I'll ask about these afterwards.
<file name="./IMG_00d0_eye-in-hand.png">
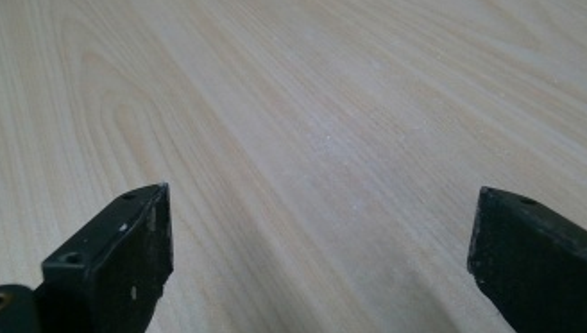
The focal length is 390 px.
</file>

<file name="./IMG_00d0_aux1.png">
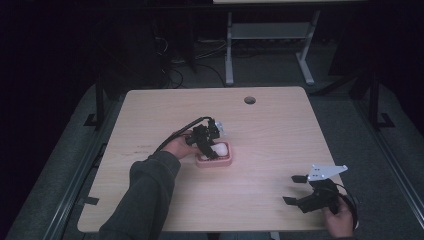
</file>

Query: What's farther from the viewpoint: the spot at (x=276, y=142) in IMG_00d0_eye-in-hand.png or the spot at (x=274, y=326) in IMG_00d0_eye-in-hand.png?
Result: the spot at (x=276, y=142) in IMG_00d0_eye-in-hand.png
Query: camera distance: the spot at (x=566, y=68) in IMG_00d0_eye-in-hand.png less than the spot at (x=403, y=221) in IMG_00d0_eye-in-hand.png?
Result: no
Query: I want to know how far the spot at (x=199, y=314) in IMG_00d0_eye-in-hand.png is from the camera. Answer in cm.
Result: 12.6 centimetres
